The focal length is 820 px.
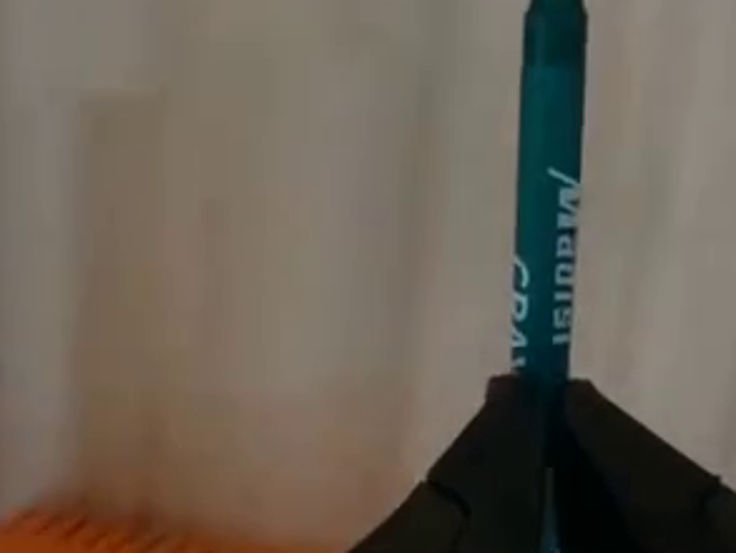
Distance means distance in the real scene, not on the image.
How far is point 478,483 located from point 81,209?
0.173 m

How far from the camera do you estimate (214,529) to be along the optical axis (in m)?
0.235

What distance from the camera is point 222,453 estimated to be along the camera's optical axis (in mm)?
230

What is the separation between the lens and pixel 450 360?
21.5cm

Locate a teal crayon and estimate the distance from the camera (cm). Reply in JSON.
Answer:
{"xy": [553, 154], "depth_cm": 9.1}

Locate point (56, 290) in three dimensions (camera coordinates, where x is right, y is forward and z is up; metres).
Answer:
(-0.080, 0.227, -0.004)

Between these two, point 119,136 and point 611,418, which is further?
point 119,136

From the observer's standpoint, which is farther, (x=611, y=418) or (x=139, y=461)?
(x=139, y=461)

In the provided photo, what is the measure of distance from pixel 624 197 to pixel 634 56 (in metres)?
0.035

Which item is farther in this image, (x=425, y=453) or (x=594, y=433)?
(x=425, y=453)

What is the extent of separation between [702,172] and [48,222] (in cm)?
16.8

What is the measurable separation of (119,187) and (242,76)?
0.043 metres

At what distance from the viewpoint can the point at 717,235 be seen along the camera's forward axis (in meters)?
0.198

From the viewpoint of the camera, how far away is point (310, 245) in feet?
0.703

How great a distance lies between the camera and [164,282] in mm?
222

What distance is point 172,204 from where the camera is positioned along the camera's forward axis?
8.56 inches

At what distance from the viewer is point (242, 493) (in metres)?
0.232

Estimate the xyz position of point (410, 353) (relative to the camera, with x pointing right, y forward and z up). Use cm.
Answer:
(1.2, 21.7, -2.0)
